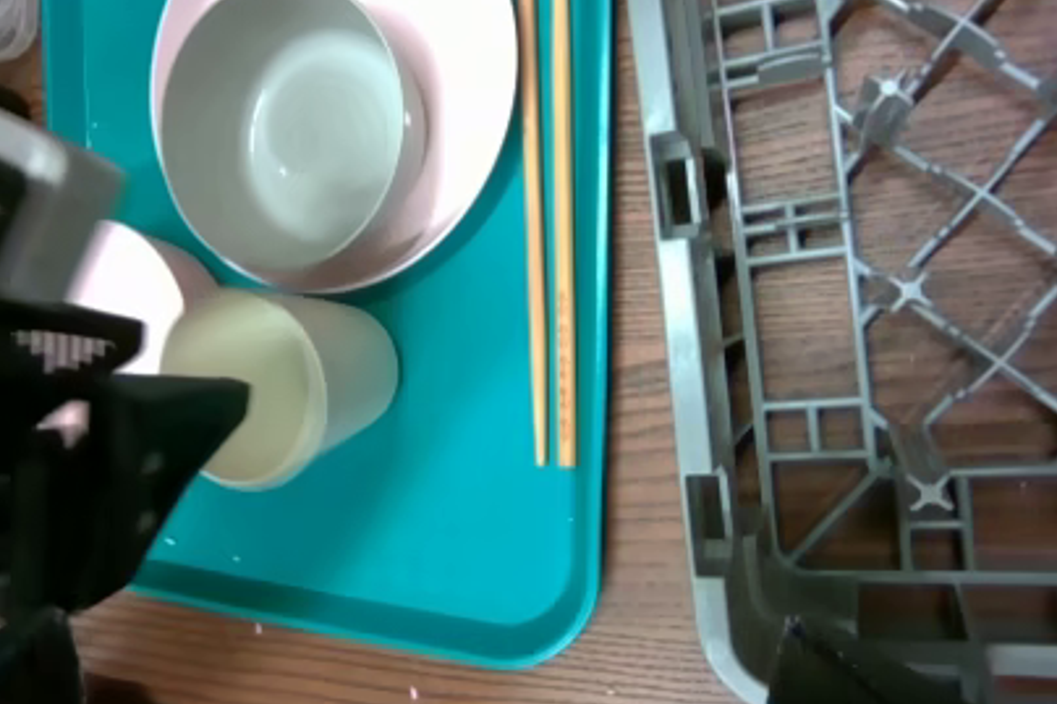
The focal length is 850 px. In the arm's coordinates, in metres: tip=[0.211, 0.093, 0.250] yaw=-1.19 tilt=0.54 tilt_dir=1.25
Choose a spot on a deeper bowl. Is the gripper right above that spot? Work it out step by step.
Deeper bowl: pixel (291, 126)
Going straight down, the gripper lands at: (702, 382)
Gap right in the picture: about -0.184 m
Gap up in the picture: about 0.107 m
Picture right, in the arm's axes = (cos(yaw), sin(yaw)) = (cos(-1.19), sin(-1.19)) = (0.372, -0.928)
Picture up, in the arm's axes = (-sin(yaw), cos(yaw)) = (0.928, 0.372)
Move = gap right * picture right + gap up * picture up = -0.184 * (0.372, -0.928) + 0.107 * (0.928, 0.372) = (0.031, 0.211) m
New position = tip + move = (0.211, 0.093) + (0.031, 0.211) = (0.242, 0.304) m
Length of the move = sqrt(0.031^2 + 0.211^2) = 0.213 m
Lined up (within 0.02 m)? 0.213 >= 0.02, so no
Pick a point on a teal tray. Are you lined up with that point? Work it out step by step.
Teal tray: pixel (419, 548)
Going straight down, the gripper lands at: (702, 382)
Gap right in the picture: about -0.121 m
Gap up in the picture: about -0.084 m
Picture right, in the arm's axes = (cos(yaw), sin(yaw)) = (cos(-1.19), sin(-1.19)) = (0.372, -0.928)
Picture up, in the arm's axes = (-sin(yaw), cos(yaw)) = (0.928, 0.372)
Move = gap right * picture right + gap up * picture up = -0.121 * (0.372, -0.928) + (-0.084) * (0.928, 0.372) = (-0.123, 0.081) m
New position = tip + move = (0.211, 0.093) + (-0.123, 0.081) = (0.088, 0.174) m
Length of the move = sqrt((-0.123)^2 + 0.081^2) = 0.147 m
Lined up (within 0.02 m)? 0.147 >= 0.02, so no
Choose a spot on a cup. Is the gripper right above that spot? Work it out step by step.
Cup: pixel (299, 346)
Going straight down, the gripper lands at: (702, 382)
Gap right in the picture: about -0.132 m
Gap up in the picture: about 0.014 m
Picture right, in the arm's axes = (cos(yaw), sin(yaw)) = (cos(-1.19), sin(-1.19)) = (0.372, -0.928)
Picture up, in the arm's axes = (-sin(yaw), cos(yaw)) = (0.928, 0.372)
Move = gap right * picture right + gap up * picture up = -0.132 * (0.372, -0.928) + 0.014 * (0.928, 0.372) = (-0.036, 0.128) m
New position = tip + move = (0.211, 0.093) + (-0.036, 0.128) = (0.175, 0.221) m
Length of the move = sqrt((-0.036)^2 + 0.128^2) = 0.133 m
Lined up (within 0.02 m)? 0.133 >= 0.02, so no
